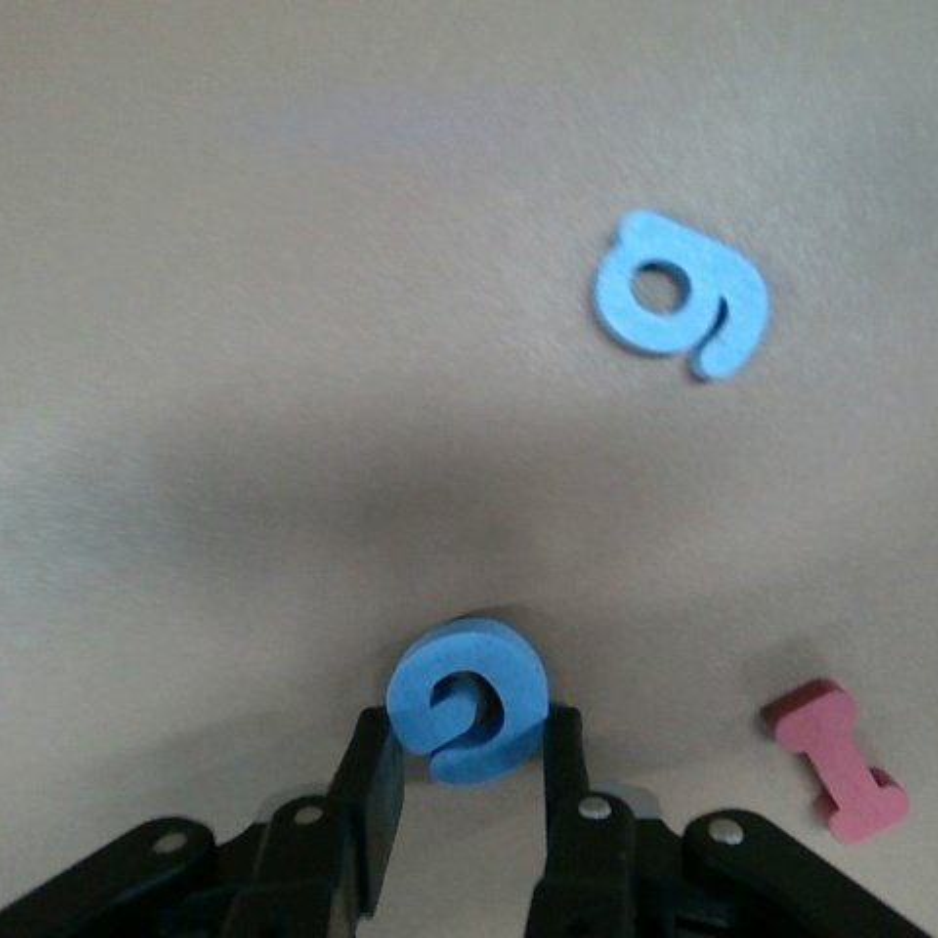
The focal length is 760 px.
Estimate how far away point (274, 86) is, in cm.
14.5
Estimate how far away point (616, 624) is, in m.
0.16
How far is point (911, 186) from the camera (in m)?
0.14
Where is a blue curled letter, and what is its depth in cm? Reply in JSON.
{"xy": [462, 700], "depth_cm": 14.6}
